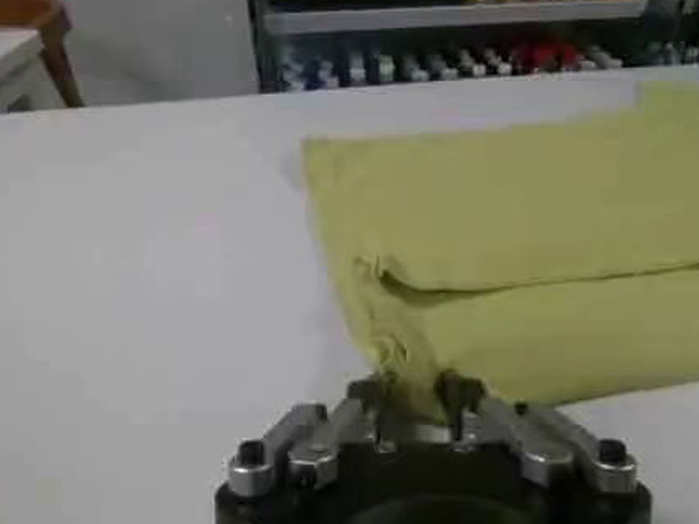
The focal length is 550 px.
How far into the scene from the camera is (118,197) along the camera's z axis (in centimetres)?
39.1

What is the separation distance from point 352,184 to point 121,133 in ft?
0.767

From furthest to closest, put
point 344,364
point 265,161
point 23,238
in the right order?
point 265,161 > point 23,238 > point 344,364

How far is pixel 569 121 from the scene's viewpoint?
0.464m

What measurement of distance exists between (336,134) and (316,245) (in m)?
0.168

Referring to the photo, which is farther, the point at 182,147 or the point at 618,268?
the point at 182,147

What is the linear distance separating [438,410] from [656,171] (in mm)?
287

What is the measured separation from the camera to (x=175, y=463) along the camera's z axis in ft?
0.693

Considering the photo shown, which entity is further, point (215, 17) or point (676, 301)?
point (215, 17)

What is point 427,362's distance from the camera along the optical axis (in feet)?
0.746

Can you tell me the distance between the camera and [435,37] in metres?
1.459

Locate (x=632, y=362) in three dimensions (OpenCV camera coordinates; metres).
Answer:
(0.126, 0.045, 0.235)

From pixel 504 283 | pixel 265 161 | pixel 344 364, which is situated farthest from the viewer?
pixel 265 161

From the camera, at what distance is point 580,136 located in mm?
438

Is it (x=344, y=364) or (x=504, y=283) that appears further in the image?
(x=504, y=283)

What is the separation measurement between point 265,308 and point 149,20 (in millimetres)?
1677

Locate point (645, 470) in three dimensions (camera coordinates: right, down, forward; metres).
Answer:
(0.110, 0.077, 0.195)

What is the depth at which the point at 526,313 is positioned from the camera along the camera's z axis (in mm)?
263

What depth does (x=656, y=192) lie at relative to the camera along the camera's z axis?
35.8 centimetres

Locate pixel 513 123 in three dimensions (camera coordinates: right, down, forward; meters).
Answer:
(0.144, -0.122, 0.470)

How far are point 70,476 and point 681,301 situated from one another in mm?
285

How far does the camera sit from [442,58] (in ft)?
4.574

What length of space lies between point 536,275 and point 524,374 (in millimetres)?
74
